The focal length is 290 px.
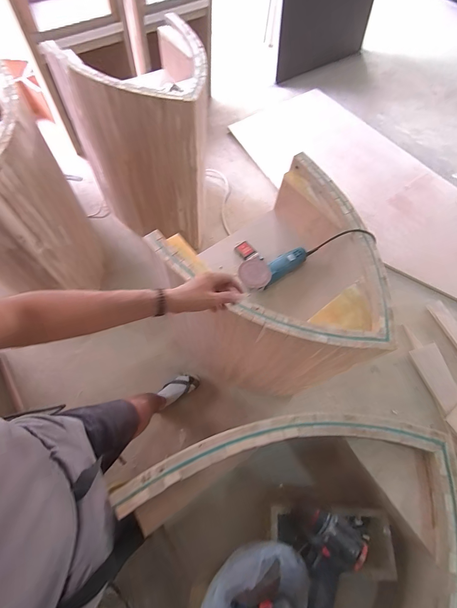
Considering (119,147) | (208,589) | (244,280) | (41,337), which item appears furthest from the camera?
(119,147)

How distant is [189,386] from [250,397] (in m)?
0.31

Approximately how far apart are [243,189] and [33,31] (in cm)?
168.1

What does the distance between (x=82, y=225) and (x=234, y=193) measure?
4.251 ft

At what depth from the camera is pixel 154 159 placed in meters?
1.40

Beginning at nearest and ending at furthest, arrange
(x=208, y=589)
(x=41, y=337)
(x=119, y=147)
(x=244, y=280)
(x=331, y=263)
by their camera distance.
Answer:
(x=41, y=337), (x=208, y=589), (x=244, y=280), (x=331, y=263), (x=119, y=147)

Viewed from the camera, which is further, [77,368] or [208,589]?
[77,368]

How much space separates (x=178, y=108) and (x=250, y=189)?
1.34 metres

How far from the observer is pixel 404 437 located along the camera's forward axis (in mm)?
601

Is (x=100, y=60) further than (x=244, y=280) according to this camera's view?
Yes

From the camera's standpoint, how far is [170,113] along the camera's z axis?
3.692 feet

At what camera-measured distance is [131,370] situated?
1.57 metres

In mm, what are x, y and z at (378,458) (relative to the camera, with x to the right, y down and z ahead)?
(316, 328, 603)

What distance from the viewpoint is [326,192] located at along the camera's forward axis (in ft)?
2.98

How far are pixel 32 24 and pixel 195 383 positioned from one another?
244.2cm

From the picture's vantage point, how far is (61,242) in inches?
48.81

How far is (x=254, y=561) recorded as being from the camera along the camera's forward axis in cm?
52.9

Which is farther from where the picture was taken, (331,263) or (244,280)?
(331,263)

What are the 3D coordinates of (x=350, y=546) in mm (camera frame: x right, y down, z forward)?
(225, 449, 527)

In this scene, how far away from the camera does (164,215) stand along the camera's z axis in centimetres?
170.1

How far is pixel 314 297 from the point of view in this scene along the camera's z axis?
102.8cm

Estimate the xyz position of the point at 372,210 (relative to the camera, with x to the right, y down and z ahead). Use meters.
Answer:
(1.122, -0.725, 2.218)

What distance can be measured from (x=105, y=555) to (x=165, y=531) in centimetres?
85.3
